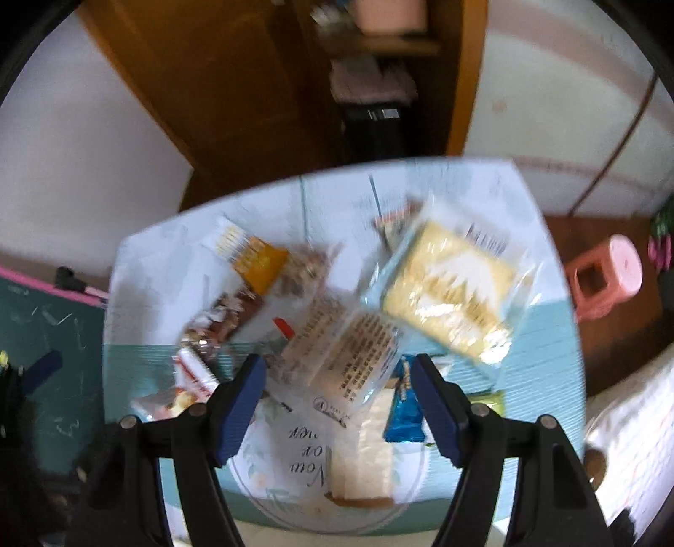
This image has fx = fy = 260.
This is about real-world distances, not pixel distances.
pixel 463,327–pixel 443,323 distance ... 18 mm.
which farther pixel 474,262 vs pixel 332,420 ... Pixel 474,262.
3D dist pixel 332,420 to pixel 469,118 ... 712 mm.
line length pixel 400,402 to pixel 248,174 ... 1388 mm.
